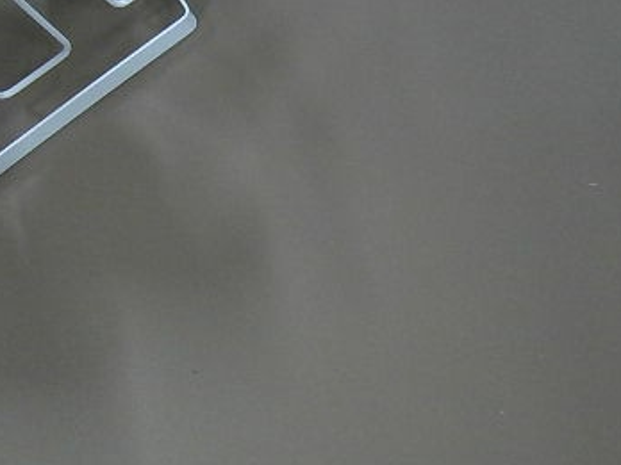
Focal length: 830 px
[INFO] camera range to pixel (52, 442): 38.8 centimetres
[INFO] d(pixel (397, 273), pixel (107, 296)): 13.8 centimetres
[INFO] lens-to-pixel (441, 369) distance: 36.8 centimetres
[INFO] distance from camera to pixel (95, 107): 41.7 centimetres
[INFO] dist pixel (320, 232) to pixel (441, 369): 8.4 centimetres
